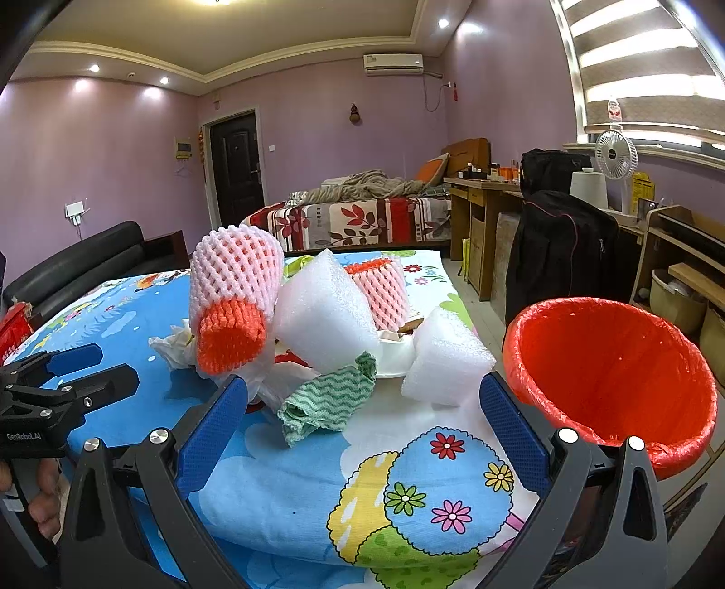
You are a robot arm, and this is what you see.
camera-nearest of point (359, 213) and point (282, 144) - point (359, 213)
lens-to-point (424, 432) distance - 0.19 metres
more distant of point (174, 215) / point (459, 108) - point (174, 215)
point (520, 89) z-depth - 1.22 metres
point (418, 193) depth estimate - 2.78 metres
